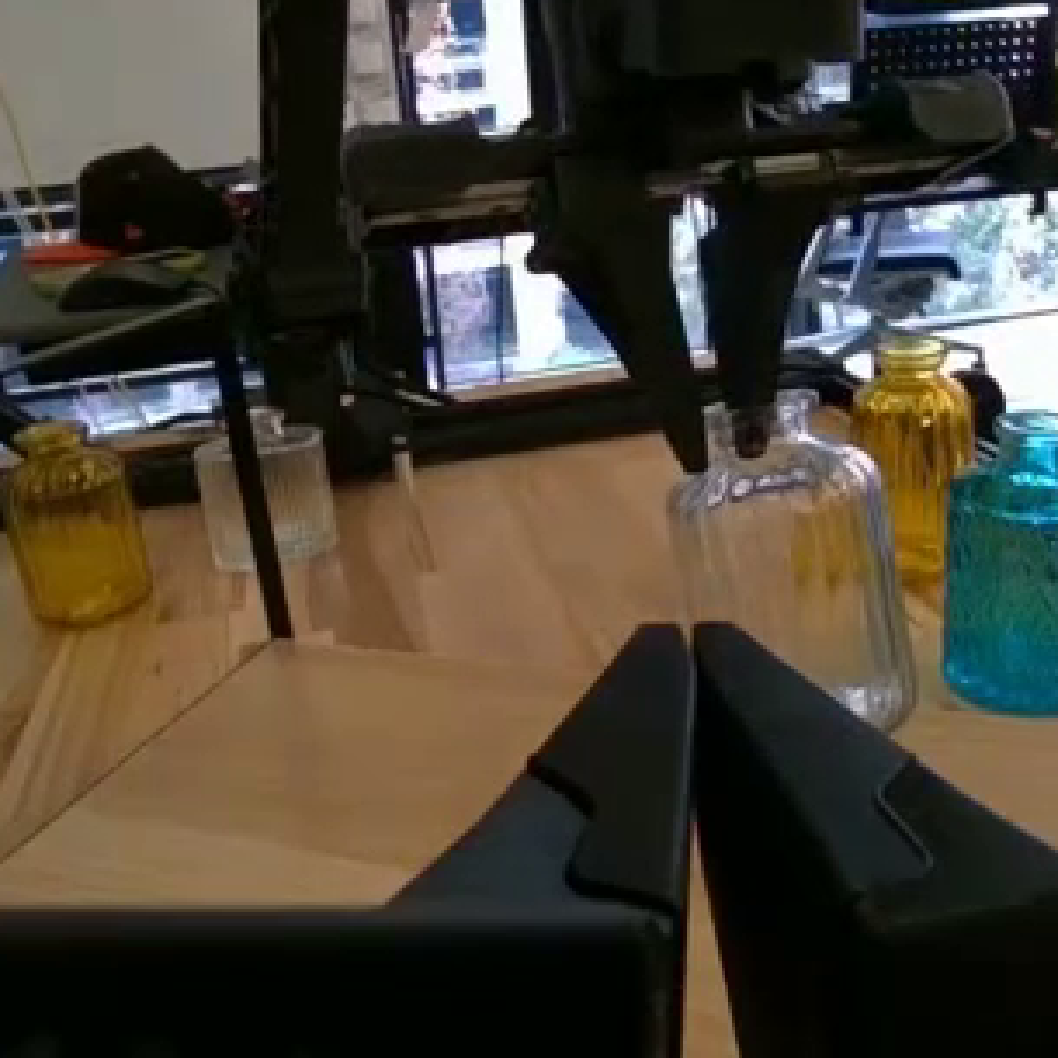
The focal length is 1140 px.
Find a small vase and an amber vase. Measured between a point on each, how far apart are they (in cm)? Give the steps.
Small vase: pixel (64, 494), depth: about 56.2 cm
Amber vase: pixel (914, 404), depth: about 53.0 cm
Gap across the image: about 41.6 cm
Depth gap = 56.2 - 53.0 = 3.2 cm
Distance = sqrt(gap across the image^2 + depth gap^2) = sqrt(41.6^2 + 3.2^2) = 41.7 cm
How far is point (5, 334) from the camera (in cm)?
100.2
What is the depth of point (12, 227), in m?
3.11
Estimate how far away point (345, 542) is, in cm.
65.2
